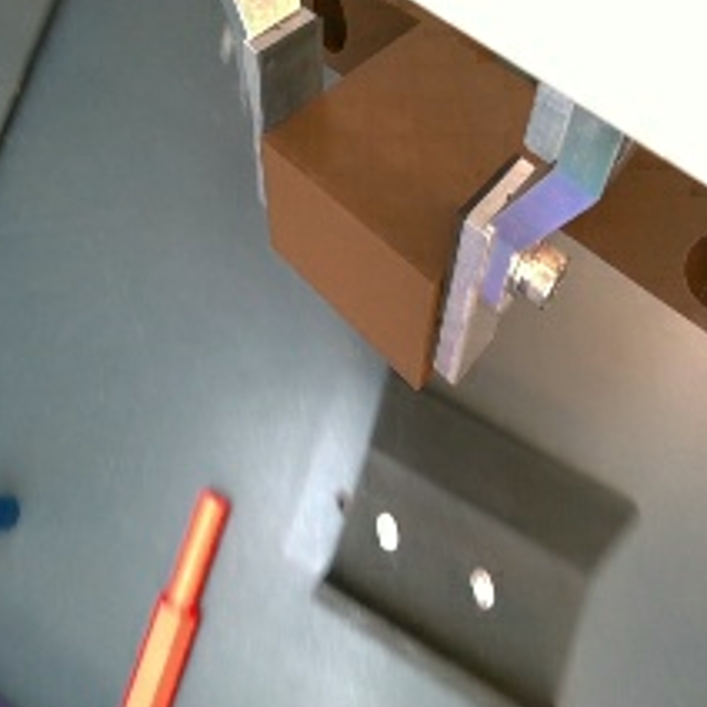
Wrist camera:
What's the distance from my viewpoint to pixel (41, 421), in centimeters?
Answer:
29.6 cm
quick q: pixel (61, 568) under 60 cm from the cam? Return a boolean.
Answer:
true
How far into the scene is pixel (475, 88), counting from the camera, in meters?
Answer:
0.170 m
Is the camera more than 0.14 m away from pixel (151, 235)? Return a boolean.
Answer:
true
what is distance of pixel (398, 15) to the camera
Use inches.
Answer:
7.8 in
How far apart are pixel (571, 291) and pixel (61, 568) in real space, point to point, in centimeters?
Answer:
30.3 cm
